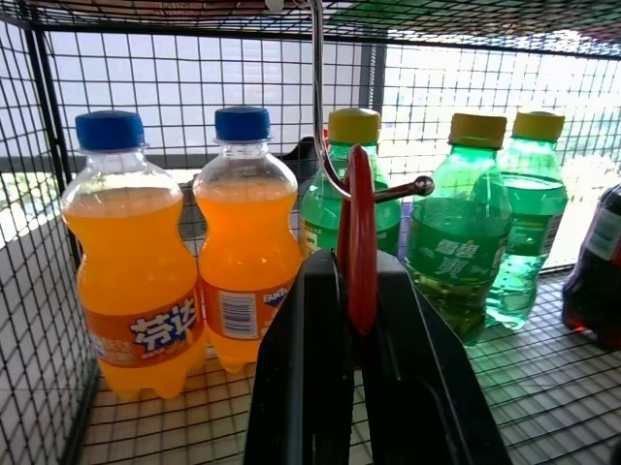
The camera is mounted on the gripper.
lens-to-point x=108, y=249 distance (centimetres): 18.6
point x=70, y=359 camera distance (centimetres): 24.9
distance from point x=141, y=304 to point x=353, y=199 (centimetres): 16.3
distance between point x=526, y=134 and point x=161, y=409 (centimetres): 28.8
depth at point x=141, y=304 (centimetres): 19.4
